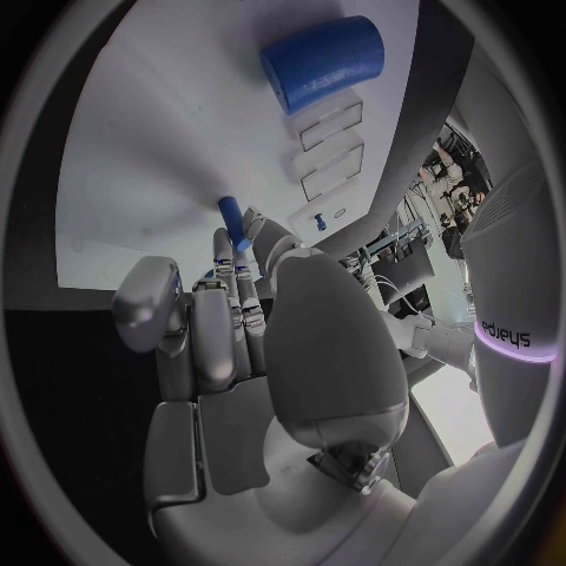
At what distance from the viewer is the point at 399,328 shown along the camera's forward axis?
382 millimetres

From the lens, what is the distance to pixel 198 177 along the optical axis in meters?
0.103

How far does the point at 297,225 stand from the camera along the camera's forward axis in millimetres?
233

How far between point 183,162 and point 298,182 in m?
0.116

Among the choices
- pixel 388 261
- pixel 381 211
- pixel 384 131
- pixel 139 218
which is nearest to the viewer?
pixel 139 218

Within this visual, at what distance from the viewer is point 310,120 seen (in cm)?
9.1

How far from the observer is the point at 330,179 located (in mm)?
143

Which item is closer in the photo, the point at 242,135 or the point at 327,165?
the point at 242,135

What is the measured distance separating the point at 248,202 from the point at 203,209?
4.6 centimetres

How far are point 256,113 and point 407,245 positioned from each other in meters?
1.672

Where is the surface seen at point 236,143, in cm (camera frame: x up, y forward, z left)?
(8.0, 9.5, 3.0)

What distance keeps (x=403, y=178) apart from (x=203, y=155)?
1.163 ft

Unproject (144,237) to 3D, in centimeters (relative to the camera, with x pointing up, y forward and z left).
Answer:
(3.4, 11.7, 12.8)

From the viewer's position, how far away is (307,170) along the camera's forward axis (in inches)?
4.89

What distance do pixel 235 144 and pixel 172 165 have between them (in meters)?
0.046

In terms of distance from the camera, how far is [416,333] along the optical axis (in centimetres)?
37.0

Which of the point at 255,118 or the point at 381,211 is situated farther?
the point at 381,211

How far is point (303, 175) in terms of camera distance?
12.6 cm

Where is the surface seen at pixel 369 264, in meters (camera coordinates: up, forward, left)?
(0.129, 1.305, -0.833)

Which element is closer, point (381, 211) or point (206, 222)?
point (206, 222)

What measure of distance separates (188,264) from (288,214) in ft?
0.488

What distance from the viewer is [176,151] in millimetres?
77

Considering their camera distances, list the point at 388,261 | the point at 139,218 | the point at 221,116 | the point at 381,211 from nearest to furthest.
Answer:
the point at 221,116 → the point at 139,218 → the point at 381,211 → the point at 388,261
